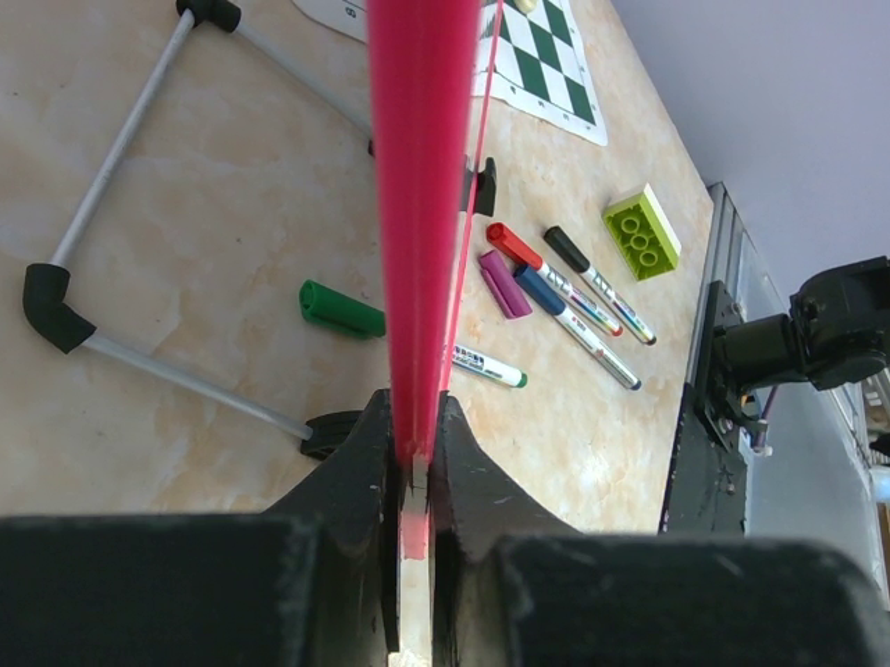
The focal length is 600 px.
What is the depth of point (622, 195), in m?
0.50
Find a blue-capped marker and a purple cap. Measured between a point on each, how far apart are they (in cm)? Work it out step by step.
Blue-capped marker: at (536, 288), depth ≈ 35.4 cm
Purple cap: at (495, 271), depth ≈ 33.3 cm
Gap across the image ≈ 2.8 cm
Depth gap = 35.4 − 33.3 = 2.1 cm
Total distance = √(gap across the image² + depth gap²) = √(2.8² + 2.1²) = 3.5 cm
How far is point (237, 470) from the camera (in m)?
0.20
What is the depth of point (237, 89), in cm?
24.3
